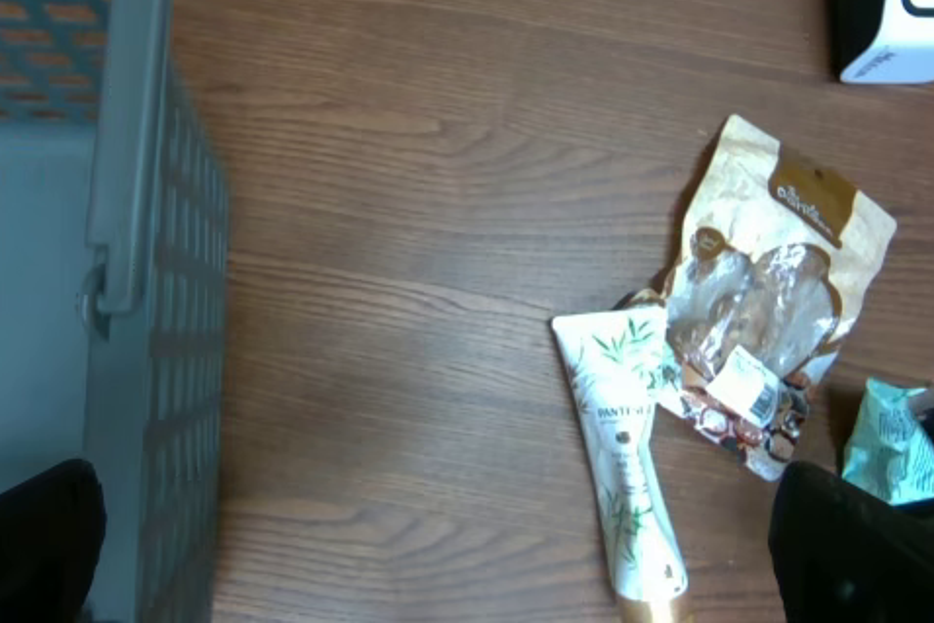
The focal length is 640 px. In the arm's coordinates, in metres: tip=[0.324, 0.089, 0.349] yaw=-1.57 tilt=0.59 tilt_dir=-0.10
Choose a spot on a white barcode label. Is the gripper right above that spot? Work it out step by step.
White barcode label: pixel (743, 387)
Spot straight below the gripper: (386, 385)
Gap right in the image ≈ 0.245 m
Gap up in the image ≈ 0.002 m
Image right, in the arm's axes = (cos(yaw), sin(yaw)) = (cos(-1.57), sin(-1.57)) = (0.001, -1.000)
Image up, in the arm's axes = (-sin(yaw), cos(yaw)) = (1.000, 0.001)
Move = gap right · image right + gap up · image up = 0.245 · (0.001, -1.000) + 0.002 · (1.000, 0.001) = (0.002, -0.245) m
Goal = tip + move = (0.324, 0.089) + (0.002, -0.245) = (0.326, -0.156) m
Length of the move = √(0.002² + (-0.245)²) = 0.245 m
Lined up (within 0.02 m)? 0.245 ≥ 0.02, so no
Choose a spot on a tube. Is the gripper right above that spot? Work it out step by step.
Tube: pixel (622, 366)
Spot straight below the gripper: (386, 385)
Gap right in the image ≈ 0.159 m
Gap up in the image ≈ 0.016 m
Image right, in the arm's axes = (cos(yaw), sin(yaw)) = (cos(-1.57), sin(-1.57)) = (0.001, -1.000)
Image up, in the arm's axes = (-sin(yaw), cos(yaw)) = (1.000, 0.001)
Move = gap right · image right + gap up · image up = 0.159 · (0.001, -1.000) + 0.016 · (1.000, 0.001) = (0.016, -0.159) m
Goal = tip + move = (0.324, 0.089) + (0.016, -0.159) = (0.340, -0.070) m
Length of the move = √(0.016² + (-0.159)²) = 0.160 m
Lined up (within 0.02 m)? 0.160 ≥ 0.02, so no
